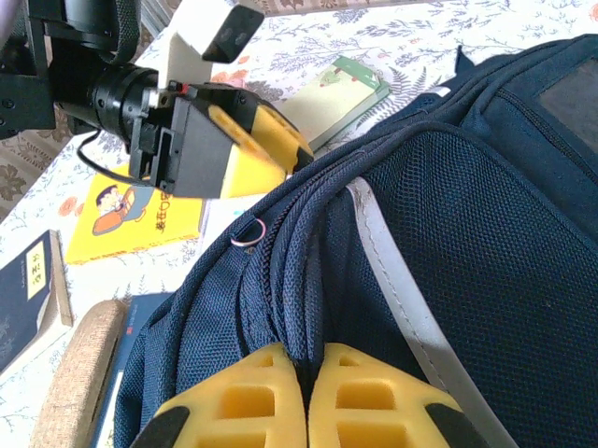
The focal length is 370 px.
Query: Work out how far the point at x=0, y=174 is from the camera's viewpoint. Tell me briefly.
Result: From where the picture was taken, the point at x=0, y=174 is about 65 centimeters away.
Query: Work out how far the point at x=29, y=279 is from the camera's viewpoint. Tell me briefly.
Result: From where the picture was taken, the point at x=29, y=279 is about 49 centimeters away.
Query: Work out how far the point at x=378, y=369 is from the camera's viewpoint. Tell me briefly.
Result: From where the picture was taken, the point at x=378, y=369 is about 7 centimeters away.
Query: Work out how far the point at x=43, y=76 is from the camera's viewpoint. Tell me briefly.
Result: From where the picture was taken, the point at x=43, y=76 is about 23 centimeters away.
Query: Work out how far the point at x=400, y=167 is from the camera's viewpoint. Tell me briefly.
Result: From where the picture was taken, the point at x=400, y=167 is about 13 centimeters away.
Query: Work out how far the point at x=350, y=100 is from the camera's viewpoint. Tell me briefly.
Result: From where the picture was taken, the point at x=350, y=100 is about 41 centimeters away.
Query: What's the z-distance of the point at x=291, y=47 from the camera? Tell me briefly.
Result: The range from the camera to the point at x=291, y=47 is 55 centimeters.
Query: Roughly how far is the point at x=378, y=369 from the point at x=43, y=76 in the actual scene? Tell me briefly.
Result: Measured point to point, the point at x=378, y=369 and the point at x=43, y=76 are 27 centimeters apart.
